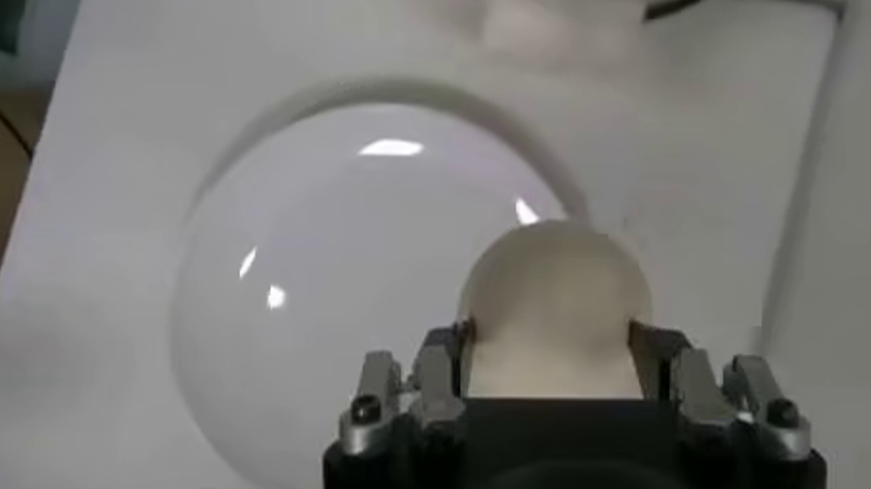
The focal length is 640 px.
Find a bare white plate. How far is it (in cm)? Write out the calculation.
Position in the image: (344, 229)
Opposite edges: (195, 419), (459, 120)
Apparent size = sqrt((459 - 195)^2 + (419 - 120)^2) = 399 px
Actual size: about 29.5 cm
Depth = focal length * actual size / apparent size = 640 * 29.5 / 399 = 47.3 cm
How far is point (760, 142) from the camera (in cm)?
55.4
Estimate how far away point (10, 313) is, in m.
0.454
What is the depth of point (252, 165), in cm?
46.3
